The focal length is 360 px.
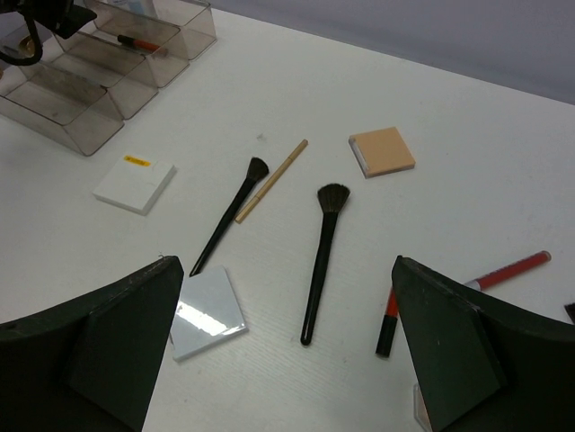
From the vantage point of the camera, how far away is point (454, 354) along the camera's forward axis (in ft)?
0.306

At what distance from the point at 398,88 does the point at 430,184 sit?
0.600 feet

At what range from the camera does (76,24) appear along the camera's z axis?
502 mm

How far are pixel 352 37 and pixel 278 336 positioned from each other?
533 mm

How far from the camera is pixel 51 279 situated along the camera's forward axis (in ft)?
1.269

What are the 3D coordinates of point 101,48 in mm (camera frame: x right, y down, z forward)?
(-287, -262, 551)

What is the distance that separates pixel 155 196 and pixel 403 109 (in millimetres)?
365

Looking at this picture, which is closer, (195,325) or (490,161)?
(195,325)

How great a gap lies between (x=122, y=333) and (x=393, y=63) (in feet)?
1.934

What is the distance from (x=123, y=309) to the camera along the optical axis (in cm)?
9.8

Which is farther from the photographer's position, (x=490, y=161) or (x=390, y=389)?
(x=490, y=161)

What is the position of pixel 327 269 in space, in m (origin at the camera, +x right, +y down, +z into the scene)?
(0.046, 0.059, 0.382)

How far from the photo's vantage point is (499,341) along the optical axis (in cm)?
7.4

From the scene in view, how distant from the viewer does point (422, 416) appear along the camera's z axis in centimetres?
30.2

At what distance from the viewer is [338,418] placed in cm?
30.8

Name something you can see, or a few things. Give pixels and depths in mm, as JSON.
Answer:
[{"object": "wooden stick", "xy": [271, 180], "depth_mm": 445}, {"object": "tan square compact", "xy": [382, 151], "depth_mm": 459}, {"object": "slim black brush", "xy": [229, 217], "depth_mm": 415}, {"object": "black-capped lip tube", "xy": [386, 322], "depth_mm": 342}, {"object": "large black brush", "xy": [322, 261], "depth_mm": 377}]

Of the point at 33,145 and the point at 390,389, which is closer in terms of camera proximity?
the point at 390,389

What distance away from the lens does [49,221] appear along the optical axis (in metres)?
0.428
